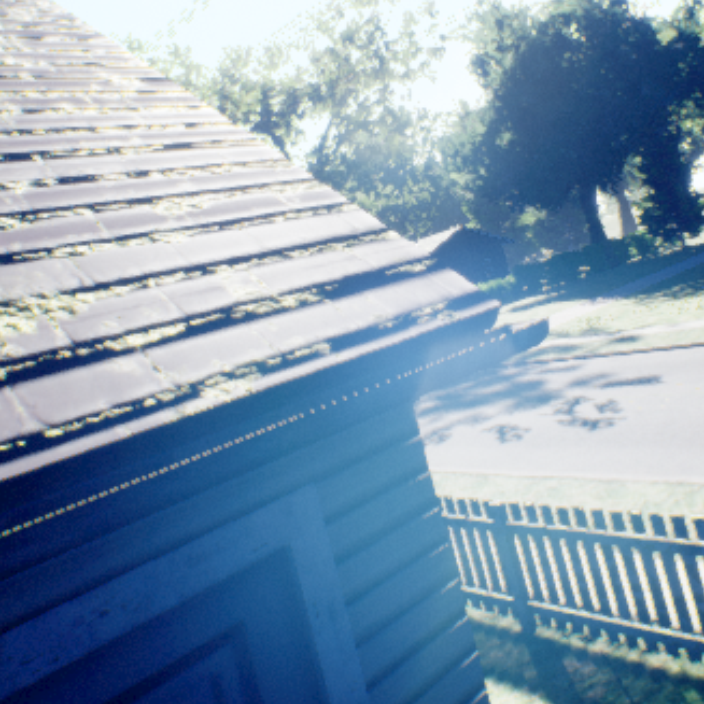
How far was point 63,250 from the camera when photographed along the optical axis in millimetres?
3048

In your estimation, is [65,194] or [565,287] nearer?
[65,194]

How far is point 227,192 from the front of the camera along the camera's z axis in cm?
382

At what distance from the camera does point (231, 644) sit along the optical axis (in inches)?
108

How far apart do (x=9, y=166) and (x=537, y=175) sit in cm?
5056

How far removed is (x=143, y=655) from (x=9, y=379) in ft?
3.32

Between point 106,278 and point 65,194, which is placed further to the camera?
point 65,194

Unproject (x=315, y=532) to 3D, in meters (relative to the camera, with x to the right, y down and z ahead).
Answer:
(-0.13, 0.68, 2.93)

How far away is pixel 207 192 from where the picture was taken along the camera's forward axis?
12.4 ft

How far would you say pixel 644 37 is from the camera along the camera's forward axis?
49.6 metres

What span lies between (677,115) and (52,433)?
7822 cm

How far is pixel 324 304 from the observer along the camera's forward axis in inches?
120

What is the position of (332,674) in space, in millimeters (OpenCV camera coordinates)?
(-53, 1203, 2930)

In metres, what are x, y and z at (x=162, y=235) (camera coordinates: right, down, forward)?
(-0.88, -0.57, 3.30)

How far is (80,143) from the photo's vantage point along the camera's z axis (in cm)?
401

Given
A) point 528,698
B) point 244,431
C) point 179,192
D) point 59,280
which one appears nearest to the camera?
point 244,431

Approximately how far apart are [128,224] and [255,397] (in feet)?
4.30

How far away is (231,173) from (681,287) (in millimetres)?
31271

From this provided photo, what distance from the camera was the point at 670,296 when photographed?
2887cm

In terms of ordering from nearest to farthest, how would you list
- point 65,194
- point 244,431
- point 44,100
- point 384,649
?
point 244,431
point 384,649
point 65,194
point 44,100

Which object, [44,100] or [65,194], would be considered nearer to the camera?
[65,194]

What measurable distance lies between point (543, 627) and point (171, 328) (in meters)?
5.91

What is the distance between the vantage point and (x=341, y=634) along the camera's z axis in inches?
117
